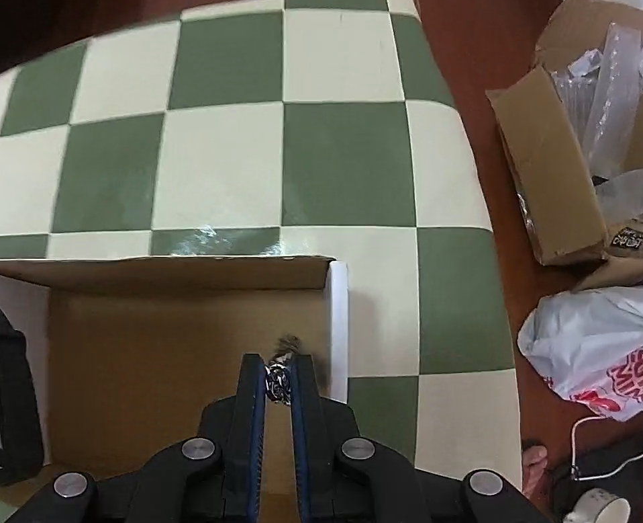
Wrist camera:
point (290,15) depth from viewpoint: 24.8 centimeters
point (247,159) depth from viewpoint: 22.8 centimeters
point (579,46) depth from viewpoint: 50.9 centimeters
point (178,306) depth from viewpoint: 21.1 centimeters
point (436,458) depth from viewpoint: 19.9 centimeters
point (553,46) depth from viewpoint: 51.2 centimeters
